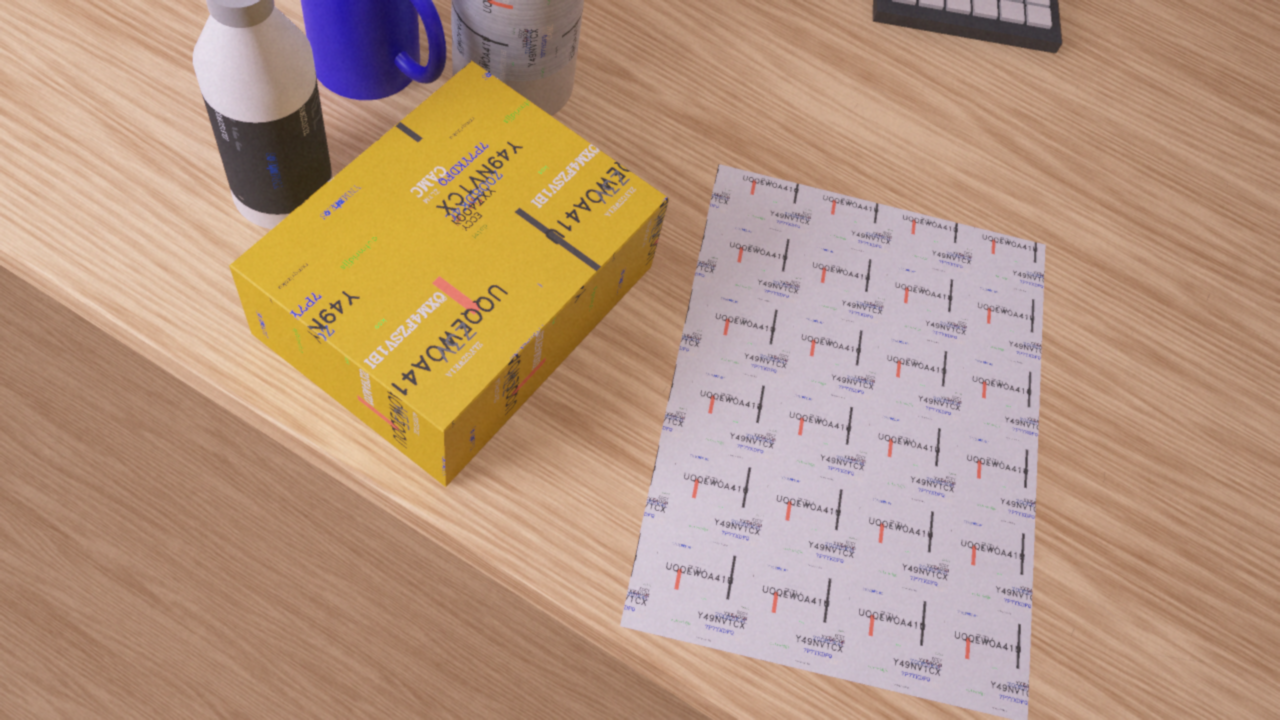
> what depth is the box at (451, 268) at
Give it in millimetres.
583 millimeters
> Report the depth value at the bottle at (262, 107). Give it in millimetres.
570 millimeters
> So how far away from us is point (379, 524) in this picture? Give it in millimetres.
1486 millimeters
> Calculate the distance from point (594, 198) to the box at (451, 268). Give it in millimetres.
86 millimeters
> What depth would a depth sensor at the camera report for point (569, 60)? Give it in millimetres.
694 millimeters
